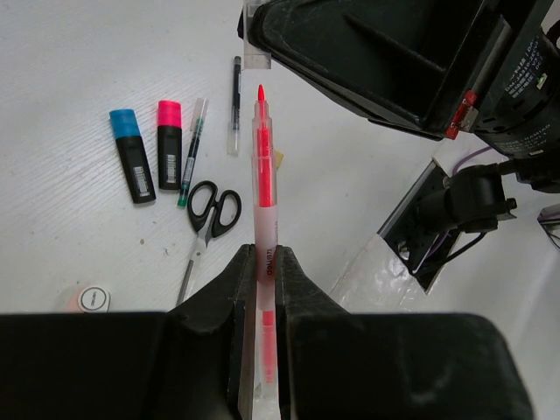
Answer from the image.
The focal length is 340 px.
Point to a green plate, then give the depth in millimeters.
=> I don't see the green plate anywhere in the frame.
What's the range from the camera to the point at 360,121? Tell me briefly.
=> 551mm from the camera.
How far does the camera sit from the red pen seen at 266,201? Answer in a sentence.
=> That's 134mm.
